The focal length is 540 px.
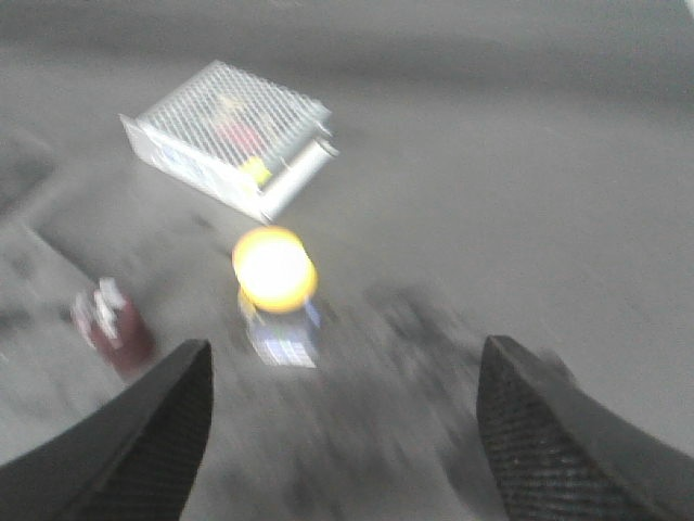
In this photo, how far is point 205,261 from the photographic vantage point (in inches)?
14.90

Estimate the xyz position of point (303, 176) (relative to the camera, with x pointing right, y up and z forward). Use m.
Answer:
(-0.034, 0.052, 0.420)

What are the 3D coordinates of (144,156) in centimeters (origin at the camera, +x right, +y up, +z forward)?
(-16.1, 6.9, 43.3)

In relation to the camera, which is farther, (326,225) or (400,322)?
(326,225)

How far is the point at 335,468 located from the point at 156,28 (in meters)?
0.477

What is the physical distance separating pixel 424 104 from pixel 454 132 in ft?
0.146

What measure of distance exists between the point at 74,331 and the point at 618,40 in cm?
55.9

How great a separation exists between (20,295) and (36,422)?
0.094 metres

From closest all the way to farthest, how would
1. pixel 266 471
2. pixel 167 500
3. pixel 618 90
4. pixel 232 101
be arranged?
1. pixel 167 500
2. pixel 266 471
3. pixel 232 101
4. pixel 618 90

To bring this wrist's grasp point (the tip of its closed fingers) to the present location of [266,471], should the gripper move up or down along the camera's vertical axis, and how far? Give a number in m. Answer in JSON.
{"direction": "down", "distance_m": 0.094}

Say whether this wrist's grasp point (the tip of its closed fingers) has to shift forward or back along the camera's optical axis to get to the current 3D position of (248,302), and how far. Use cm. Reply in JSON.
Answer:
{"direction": "forward", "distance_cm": 18.6}

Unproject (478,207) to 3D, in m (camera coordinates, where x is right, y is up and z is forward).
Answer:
(0.101, 0.027, 0.410)

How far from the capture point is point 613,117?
0.475m

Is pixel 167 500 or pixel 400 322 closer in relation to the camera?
pixel 167 500

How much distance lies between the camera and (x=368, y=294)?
0.361 metres

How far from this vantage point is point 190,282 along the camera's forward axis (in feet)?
1.204

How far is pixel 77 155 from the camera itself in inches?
17.48

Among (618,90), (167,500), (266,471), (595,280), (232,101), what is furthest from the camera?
(618,90)

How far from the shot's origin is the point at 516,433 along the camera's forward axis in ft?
0.324

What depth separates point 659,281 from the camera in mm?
369

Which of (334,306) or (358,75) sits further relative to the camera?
(358,75)

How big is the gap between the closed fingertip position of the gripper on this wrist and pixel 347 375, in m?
0.212

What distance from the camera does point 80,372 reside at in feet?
1.074

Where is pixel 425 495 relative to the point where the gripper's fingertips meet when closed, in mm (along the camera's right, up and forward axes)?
(42, -103, 166)

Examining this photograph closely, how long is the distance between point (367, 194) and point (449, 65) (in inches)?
7.47

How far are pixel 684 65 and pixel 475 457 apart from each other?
0.448m

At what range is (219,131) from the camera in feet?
1.328
